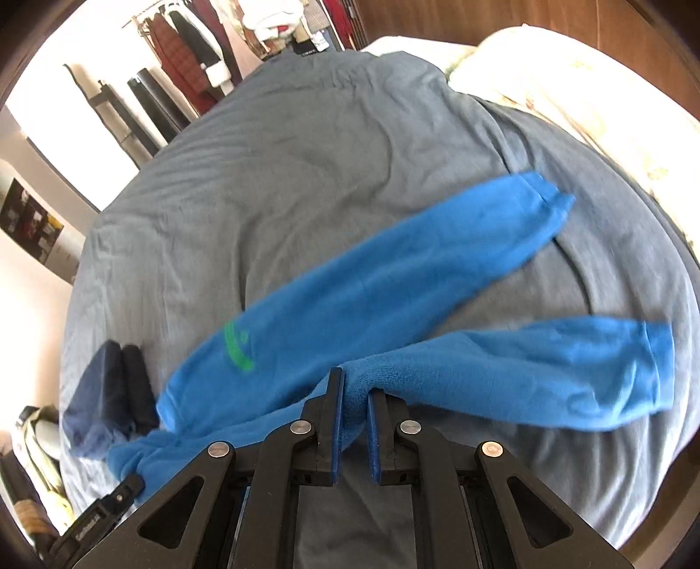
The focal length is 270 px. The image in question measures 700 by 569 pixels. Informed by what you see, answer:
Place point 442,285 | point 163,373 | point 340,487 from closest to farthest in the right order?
1. point 340,487
2. point 442,285
3. point 163,373

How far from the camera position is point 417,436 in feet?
0.23

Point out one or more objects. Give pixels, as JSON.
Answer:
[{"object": "crotch", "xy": [362, 372]}, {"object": "cream blanket", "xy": [568, 88]}]

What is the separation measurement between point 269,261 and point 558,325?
36.2 centimetres

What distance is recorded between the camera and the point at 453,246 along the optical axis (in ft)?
0.90

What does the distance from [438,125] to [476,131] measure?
0.07m

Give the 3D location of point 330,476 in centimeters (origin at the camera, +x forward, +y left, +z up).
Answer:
(6.1, 0.6, -4.7)

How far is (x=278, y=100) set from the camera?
0.68 meters

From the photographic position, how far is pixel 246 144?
1.919 feet

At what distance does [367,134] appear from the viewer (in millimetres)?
434

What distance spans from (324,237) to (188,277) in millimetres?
264

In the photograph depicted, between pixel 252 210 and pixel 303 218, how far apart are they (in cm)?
12.1

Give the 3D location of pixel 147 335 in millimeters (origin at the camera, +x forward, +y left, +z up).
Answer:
(390, 381, -66)

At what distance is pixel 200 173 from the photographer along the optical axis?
59.8cm

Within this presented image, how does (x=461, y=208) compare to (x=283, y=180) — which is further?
(x=283, y=180)

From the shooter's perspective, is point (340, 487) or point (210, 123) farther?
point (210, 123)

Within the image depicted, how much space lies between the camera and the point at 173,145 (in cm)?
87.3

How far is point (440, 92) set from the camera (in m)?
0.41
